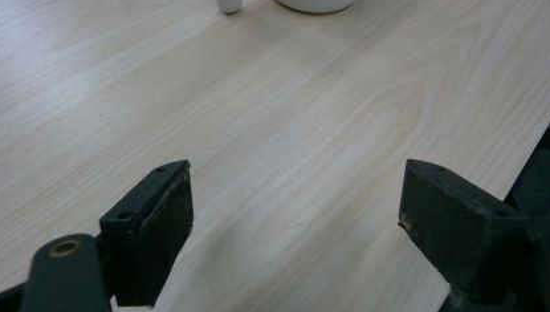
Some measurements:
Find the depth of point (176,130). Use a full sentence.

Measured from the camera, point (176,130) is 14.8 cm away.

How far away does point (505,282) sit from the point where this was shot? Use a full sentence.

The distance between the lens and point (505,282) is 6.6 cm.

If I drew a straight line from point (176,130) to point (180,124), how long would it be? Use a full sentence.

The 3D distance between point (176,130) and point (180,124) comes to 0.5 cm.

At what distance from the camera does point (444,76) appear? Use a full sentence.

From the lens, point (444,76) is about 16.9 cm away.

